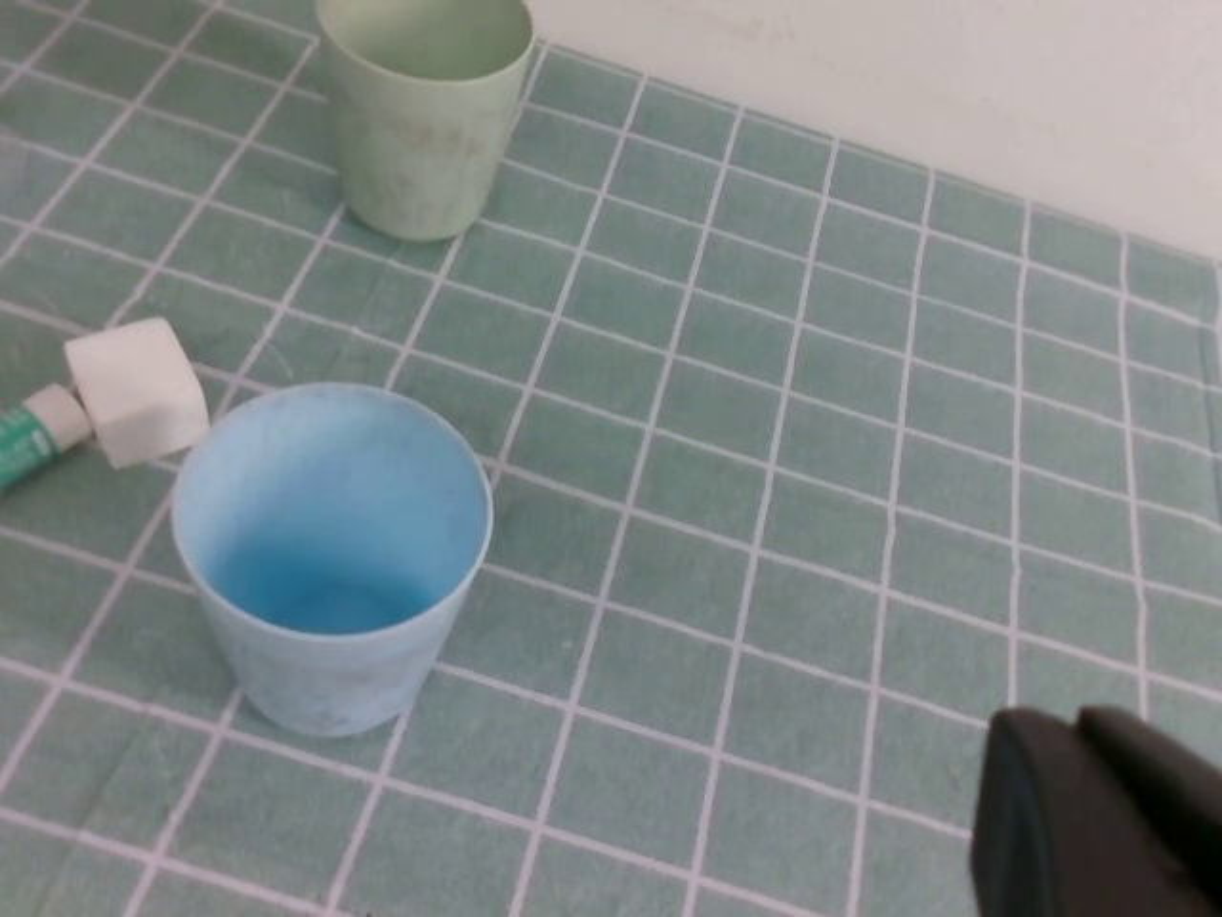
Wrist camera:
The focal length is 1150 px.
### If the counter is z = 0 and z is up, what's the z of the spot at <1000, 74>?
About 5.5 cm

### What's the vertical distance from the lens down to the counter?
About 33.8 cm

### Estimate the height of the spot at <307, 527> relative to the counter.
About 3.5 cm

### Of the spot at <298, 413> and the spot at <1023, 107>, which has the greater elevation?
The spot at <298, 413>

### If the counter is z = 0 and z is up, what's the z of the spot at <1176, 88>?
About 7.5 cm

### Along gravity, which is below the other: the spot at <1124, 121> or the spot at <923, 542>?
The spot at <923, 542>

